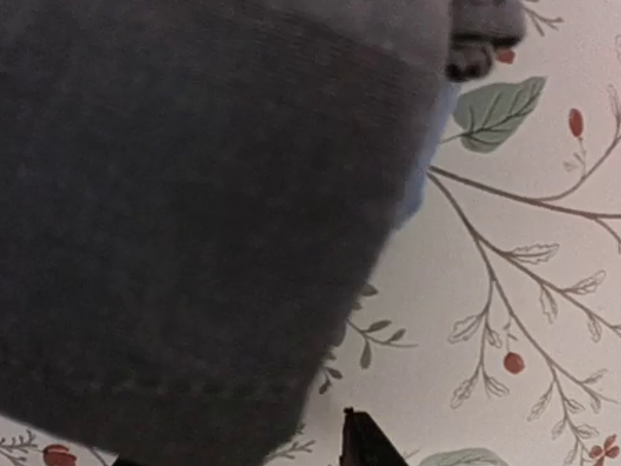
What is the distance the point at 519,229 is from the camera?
122 millimetres

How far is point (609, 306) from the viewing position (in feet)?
0.421

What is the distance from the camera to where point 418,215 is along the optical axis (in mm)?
119

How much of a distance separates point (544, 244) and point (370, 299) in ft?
0.174

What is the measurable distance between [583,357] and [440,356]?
2.00 inches

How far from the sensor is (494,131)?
119 mm

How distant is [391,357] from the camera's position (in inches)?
4.82

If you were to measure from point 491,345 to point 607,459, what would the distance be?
0.078 m

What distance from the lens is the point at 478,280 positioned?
12.3cm

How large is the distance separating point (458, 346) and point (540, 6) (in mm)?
101

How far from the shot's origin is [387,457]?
0.078 m

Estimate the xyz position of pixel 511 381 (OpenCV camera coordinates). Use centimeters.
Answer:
(6.0, 4.4, 12.7)

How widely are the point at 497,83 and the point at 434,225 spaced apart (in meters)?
0.043

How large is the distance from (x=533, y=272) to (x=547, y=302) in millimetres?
11

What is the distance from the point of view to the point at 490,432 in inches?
5.05

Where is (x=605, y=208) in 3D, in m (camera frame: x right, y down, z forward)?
(0.090, -0.006, 0.125)

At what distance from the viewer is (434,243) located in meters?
0.120

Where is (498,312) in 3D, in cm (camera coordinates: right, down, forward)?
(5.3, 2.3, 12.4)
